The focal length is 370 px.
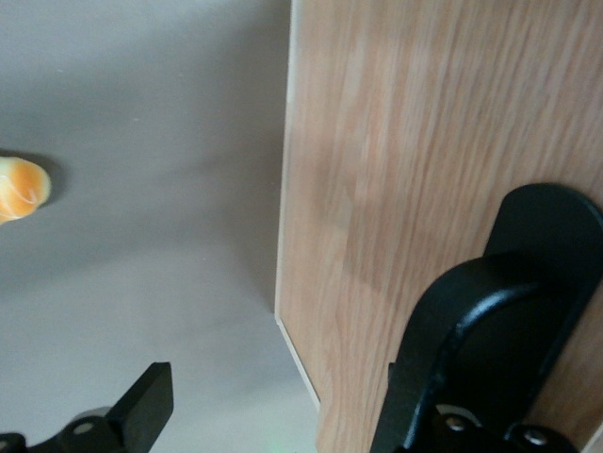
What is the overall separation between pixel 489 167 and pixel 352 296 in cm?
12.1

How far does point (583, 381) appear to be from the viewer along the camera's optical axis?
9.5 cm

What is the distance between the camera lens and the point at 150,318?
36.7 cm

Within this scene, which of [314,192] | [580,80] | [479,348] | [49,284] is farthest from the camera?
[49,284]

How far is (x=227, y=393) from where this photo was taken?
0.458 meters

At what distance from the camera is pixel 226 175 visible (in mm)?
326

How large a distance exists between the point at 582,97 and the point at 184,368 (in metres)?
0.427

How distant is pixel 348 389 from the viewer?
0.760 ft

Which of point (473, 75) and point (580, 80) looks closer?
point (580, 80)

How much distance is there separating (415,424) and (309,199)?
0.636ft

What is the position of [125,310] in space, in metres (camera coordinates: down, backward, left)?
(0.076, -0.353, 0.173)

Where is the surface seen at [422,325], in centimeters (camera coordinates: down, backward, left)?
(2.8, -10.9, -3.6)

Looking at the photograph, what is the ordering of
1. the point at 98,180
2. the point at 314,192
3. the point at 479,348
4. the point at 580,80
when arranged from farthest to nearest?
the point at 98,180 → the point at 314,192 → the point at 479,348 → the point at 580,80

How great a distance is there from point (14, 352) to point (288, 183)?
0.296 m

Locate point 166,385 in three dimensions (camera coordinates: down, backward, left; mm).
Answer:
(59, -140, 53)

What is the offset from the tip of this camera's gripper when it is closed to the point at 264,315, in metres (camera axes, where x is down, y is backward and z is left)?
(0.044, -0.255, 0.034)

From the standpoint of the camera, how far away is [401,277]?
167 millimetres

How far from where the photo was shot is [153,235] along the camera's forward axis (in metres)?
0.328

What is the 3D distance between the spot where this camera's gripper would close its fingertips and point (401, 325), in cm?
5.8

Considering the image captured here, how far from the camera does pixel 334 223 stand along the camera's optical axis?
236 millimetres

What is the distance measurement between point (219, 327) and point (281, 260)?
0.345 ft

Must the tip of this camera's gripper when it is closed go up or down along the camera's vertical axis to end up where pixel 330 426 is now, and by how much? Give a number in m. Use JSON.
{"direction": "down", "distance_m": 0.089}

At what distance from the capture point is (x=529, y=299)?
0.098 metres

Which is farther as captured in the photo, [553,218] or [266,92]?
[266,92]

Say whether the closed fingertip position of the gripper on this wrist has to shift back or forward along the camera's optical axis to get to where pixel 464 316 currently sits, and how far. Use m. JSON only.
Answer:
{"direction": "back", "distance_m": 0.066}

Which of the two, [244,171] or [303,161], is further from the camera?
[244,171]

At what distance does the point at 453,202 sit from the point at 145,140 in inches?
9.71
